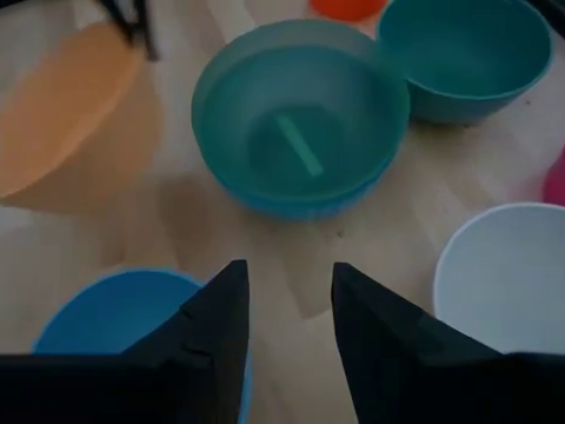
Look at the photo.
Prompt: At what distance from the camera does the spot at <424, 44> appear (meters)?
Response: 0.421 meters

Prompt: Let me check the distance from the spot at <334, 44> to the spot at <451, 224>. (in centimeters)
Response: 18.8 centimeters

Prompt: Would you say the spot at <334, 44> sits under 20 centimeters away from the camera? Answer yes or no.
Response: no

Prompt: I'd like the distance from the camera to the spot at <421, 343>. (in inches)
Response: 2.5 inches

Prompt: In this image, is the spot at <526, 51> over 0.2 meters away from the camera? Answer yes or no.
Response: yes

